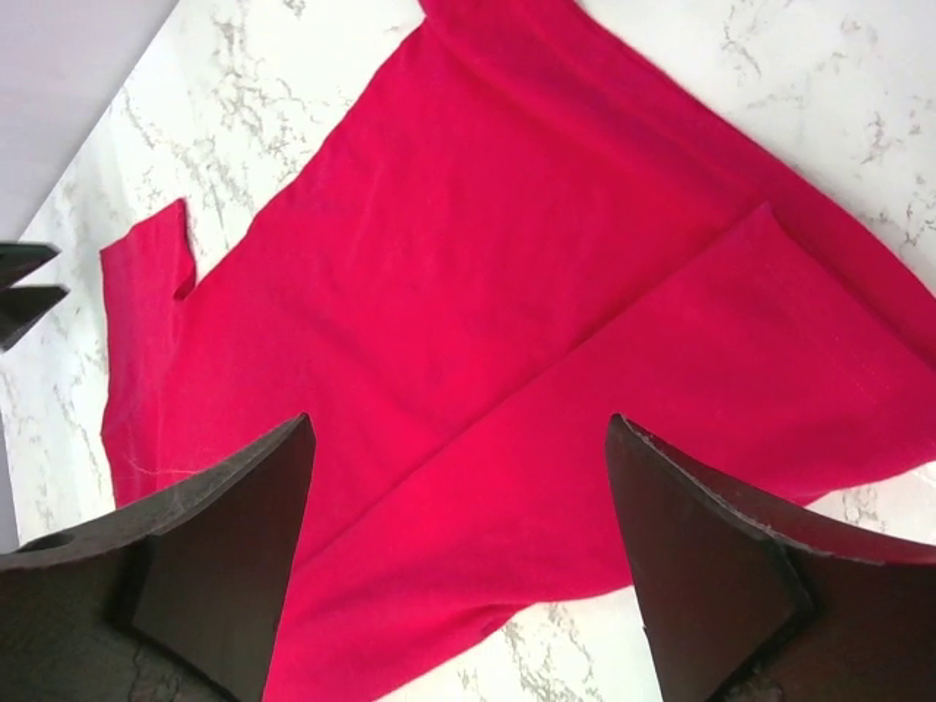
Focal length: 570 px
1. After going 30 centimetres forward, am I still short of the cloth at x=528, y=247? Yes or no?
No.
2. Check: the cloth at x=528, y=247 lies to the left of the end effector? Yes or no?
No.
